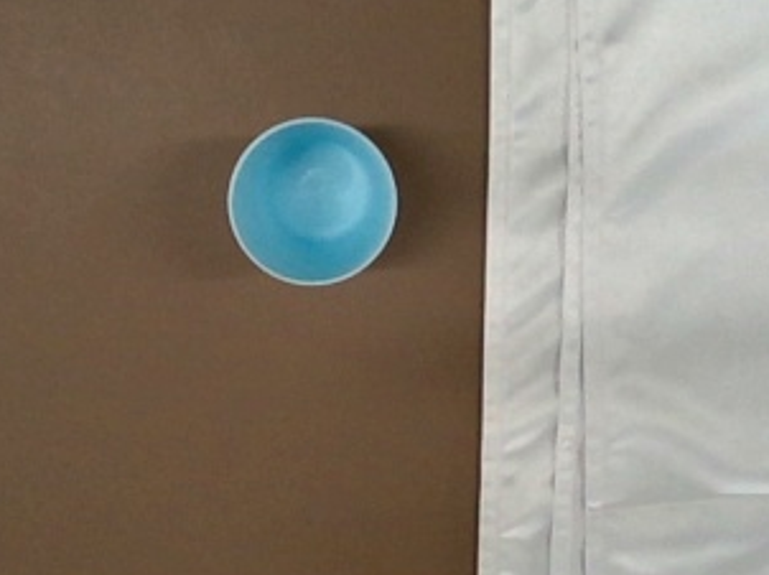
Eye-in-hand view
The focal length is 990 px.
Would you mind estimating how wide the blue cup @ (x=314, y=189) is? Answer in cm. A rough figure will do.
Roughly 8 centimetres
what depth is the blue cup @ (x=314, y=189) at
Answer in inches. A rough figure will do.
Roughly 21 inches
